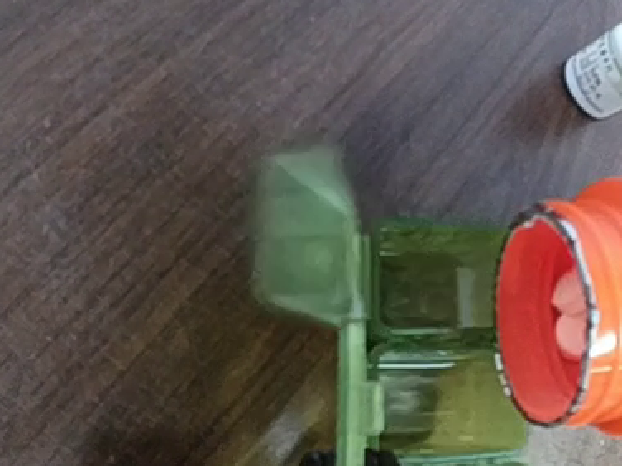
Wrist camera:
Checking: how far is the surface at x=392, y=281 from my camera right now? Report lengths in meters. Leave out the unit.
0.115

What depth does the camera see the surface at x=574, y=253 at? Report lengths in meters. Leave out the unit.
0.087

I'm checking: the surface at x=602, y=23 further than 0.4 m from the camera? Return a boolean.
False

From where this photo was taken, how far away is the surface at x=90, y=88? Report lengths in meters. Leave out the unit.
0.130

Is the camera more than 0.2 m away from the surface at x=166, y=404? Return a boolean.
False

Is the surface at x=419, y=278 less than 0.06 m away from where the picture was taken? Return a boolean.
False

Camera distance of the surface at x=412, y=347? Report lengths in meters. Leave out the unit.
0.112

